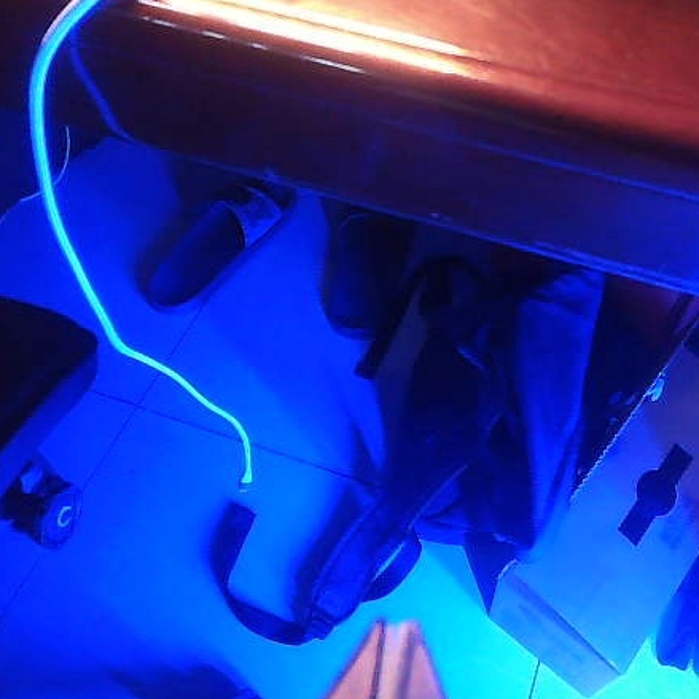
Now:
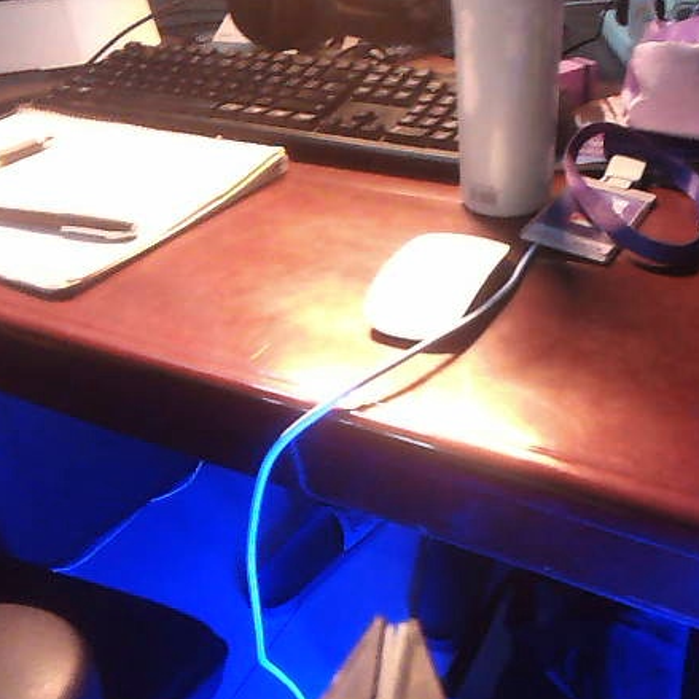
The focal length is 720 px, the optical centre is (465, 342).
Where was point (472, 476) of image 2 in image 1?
[325, 89]
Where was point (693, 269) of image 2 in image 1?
out of view
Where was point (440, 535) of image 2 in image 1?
[298, 182]
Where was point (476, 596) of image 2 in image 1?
[390, 285]
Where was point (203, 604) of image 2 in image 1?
hidden
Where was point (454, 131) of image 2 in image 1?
out of view
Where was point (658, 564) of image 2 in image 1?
[575, 196]
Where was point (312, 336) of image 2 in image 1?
out of view
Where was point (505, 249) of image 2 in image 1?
out of view
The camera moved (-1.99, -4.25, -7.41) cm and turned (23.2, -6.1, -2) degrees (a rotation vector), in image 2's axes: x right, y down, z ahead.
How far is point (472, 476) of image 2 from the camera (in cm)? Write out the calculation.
Same point in image 1: (325, 89)
Lens distortion: small
With the camera's turn undone = (325, 89) rotated by (-23.2, 6.1, 2) degrees = (413, 389)
Shift in y = 389 - 476 = -87 px
Pixels from centre = 389 - 342 = 47 px
Depth = (focal length * move down - pixels from centre * move ahead) / shift = (720 * (-4.25) - 47 * (-7.41)) / (-87) = (-3060 - (-348.27)) / (-87) = -2711.73 / (-87) = 31.2 cm
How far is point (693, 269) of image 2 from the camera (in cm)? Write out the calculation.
Same point in image 1: out of view, so can't triangulate
Depth by eye: about 43.0 cm
